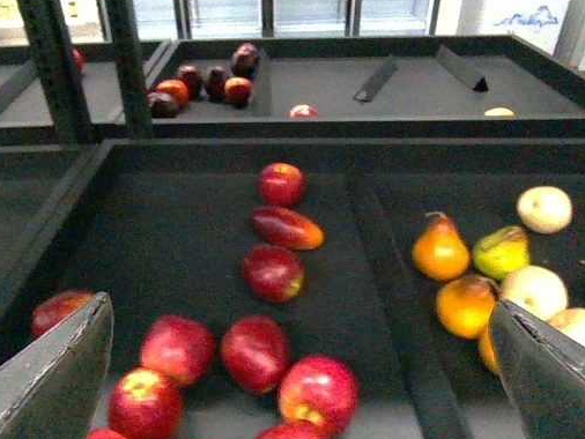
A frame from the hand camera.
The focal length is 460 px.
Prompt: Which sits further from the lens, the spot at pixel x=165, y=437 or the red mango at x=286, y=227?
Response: The red mango at x=286, y=227 is deeper.

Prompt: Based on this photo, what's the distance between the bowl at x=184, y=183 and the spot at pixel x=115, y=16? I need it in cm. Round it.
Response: The camera can't see the bowl from here.

